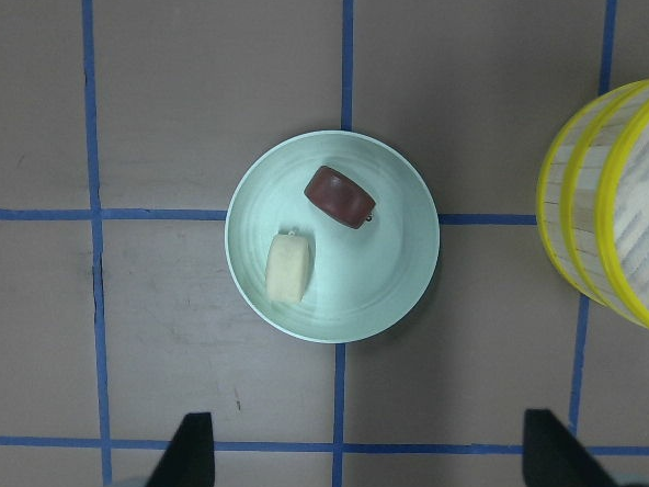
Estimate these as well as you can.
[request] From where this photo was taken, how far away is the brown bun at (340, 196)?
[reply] 17.7 inches.
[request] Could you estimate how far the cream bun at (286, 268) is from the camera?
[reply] 18.0 inches.
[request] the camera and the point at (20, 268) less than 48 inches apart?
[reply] Yes.
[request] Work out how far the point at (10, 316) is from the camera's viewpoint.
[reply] 20.1 inches.
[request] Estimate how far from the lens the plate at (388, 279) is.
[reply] 19.6 inches.
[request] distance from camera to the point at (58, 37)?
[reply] 18.6 inches.
